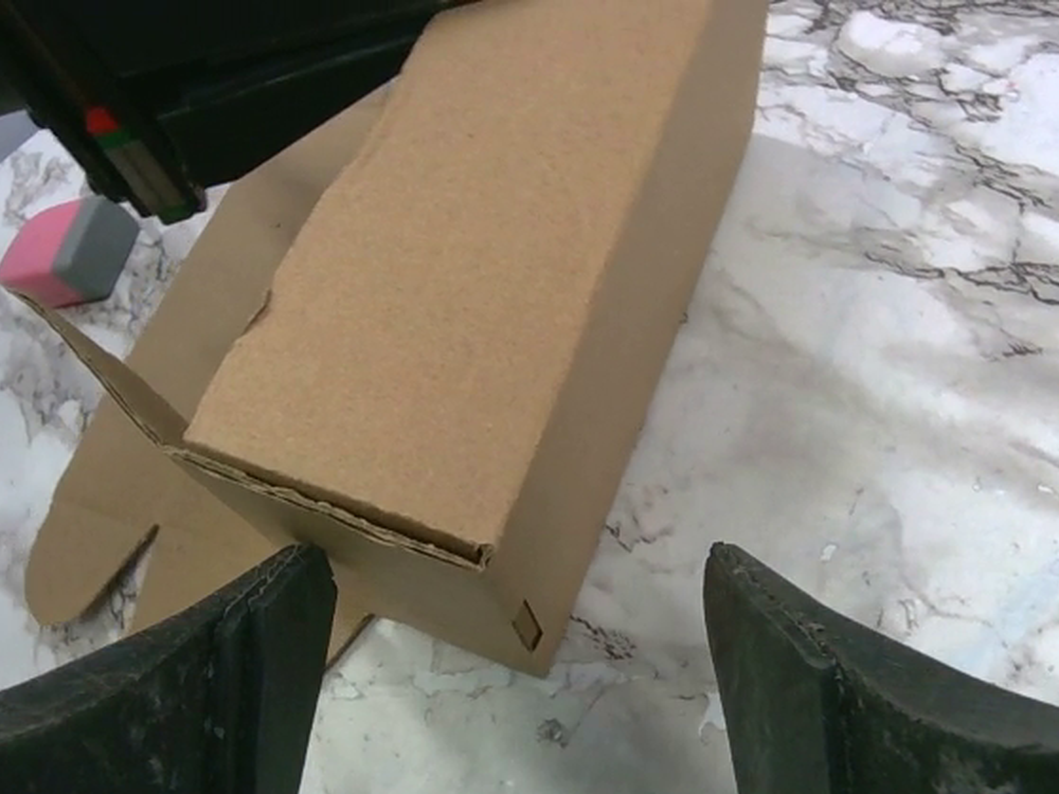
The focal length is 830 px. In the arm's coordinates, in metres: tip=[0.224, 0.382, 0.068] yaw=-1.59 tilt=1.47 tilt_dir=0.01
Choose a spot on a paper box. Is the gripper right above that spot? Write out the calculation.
Paper box: pixel (474, 323)
Going straight down, the gripper lands at: (514, 564)
Error right in the picture ≈ 0.010 m (measured in the arm's xy plane; from this camera angle, the point appears left of the landing spot)
Error up in the picture ≈ 0.017 m
Picture right, in the arm's axes = (cos(yaw), sin(yaw)) = (cos(-1.59), sin(-1.59)) = (-0.019, -1.000)
Picture up, in the arm's axes = (-sin(yaw), cos(yaw)) = (1.000, -0.019)
Move = error right × picture right + error up × picture up = 0.010 × (-0.019, -1.000) + 0.017 × (1.000, -0.019) = (0.017, -0.010) m
Goal = tip + move = (0.224, 0.382) + (0.017, -0.010) = (0.241, 0.372) m
Distance to move = √(0.017² + (-0.010)²) = 0.01972 m
Lined up (within 0.02 m)? 0.01972 < 0.02, so yes
